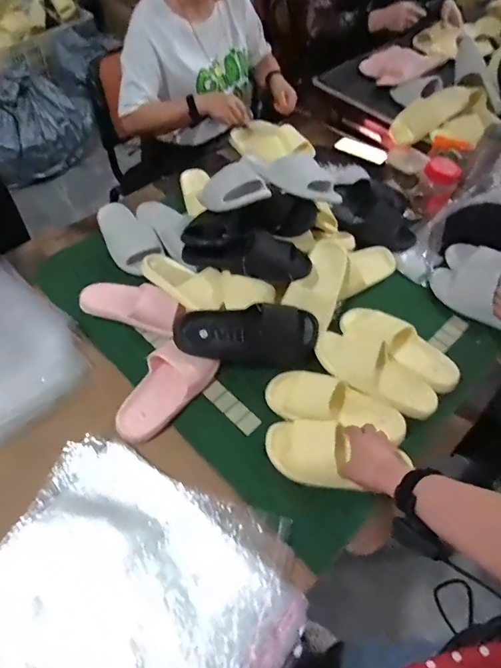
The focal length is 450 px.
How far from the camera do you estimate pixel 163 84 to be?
135.6 cm

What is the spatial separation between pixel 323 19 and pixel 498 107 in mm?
775

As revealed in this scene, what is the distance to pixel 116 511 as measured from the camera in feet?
2.286

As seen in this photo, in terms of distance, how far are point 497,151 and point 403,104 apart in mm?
396

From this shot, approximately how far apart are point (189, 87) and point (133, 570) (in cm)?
133.1

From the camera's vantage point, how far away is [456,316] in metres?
1.050

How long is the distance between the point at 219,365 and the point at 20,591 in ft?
1.506

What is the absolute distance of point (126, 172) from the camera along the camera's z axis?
1.685 meters

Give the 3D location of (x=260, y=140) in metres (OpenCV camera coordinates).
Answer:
(0.031, -0.583, 1.353)

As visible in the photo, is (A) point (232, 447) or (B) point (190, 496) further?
(A) point (232, 447)

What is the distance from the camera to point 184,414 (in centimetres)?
81.2

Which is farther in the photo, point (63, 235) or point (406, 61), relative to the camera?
point (406, 61)

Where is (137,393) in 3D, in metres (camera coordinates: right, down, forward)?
(-0.210, 0.109, 0.834)

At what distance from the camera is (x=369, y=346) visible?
36.15 inches

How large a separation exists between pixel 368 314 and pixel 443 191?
0.480 m

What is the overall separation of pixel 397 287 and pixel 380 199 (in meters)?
0.264

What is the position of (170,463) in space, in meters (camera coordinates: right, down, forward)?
(-0.142, 0.229, 0.796)

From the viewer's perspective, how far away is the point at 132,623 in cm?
62.2

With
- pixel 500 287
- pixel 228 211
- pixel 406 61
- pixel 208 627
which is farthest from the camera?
pixel 406 61

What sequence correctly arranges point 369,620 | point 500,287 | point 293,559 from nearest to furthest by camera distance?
point 293,559 → point 500,287 → point 369,620

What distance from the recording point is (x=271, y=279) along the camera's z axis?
3.088 feet

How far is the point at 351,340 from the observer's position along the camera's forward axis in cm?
93.1
